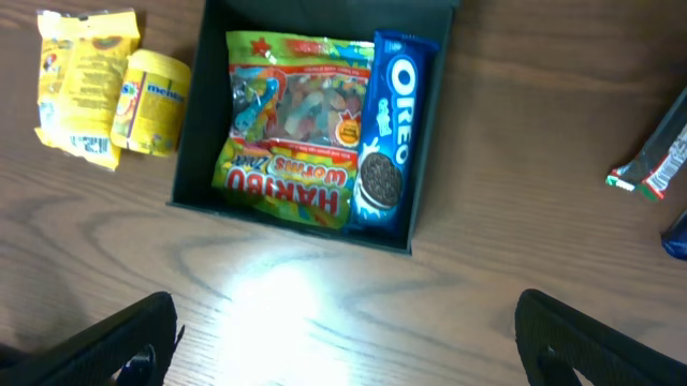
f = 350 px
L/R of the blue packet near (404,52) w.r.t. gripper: right
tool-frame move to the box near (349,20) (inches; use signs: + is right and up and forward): (+0.2, +3.2, +9.7)
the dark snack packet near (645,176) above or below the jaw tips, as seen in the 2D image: above
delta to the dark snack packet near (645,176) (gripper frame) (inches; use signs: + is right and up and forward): (+9.4, -1.2, +7.2)
